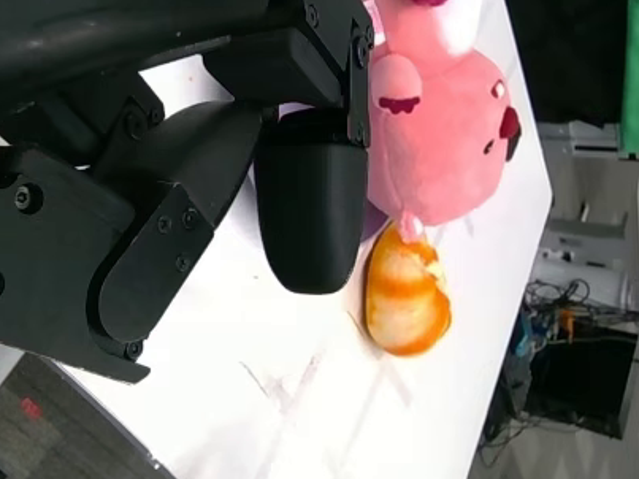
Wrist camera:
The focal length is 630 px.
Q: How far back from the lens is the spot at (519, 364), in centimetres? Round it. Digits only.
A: 152
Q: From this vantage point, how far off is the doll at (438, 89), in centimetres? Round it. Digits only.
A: 35
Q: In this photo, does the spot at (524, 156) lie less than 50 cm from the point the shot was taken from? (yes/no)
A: no
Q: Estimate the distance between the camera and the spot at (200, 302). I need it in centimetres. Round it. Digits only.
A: 34
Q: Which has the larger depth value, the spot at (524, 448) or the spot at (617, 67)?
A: spot at (524, 448)
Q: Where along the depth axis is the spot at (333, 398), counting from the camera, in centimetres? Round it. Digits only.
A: 47
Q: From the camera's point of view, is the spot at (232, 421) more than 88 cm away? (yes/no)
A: no
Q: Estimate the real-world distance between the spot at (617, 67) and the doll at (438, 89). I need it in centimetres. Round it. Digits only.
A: 75
